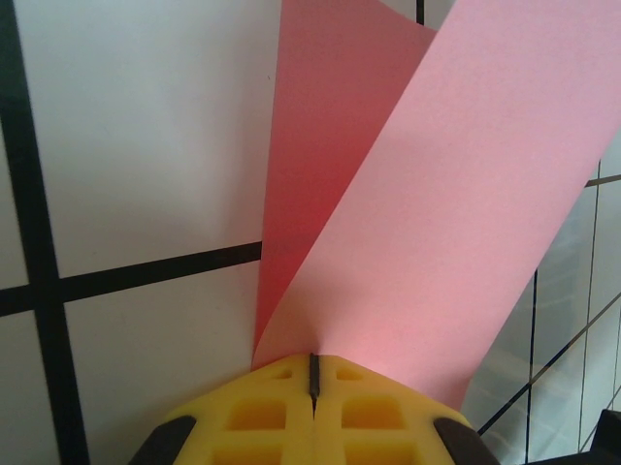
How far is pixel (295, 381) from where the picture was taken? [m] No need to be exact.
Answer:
0.08 m
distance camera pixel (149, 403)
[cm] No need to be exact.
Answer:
7 cm
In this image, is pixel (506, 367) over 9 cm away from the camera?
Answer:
Yes
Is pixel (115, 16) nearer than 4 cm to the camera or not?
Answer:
No
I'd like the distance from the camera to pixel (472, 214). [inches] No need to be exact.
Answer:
5 in
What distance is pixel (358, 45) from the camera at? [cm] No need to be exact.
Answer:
10 cm
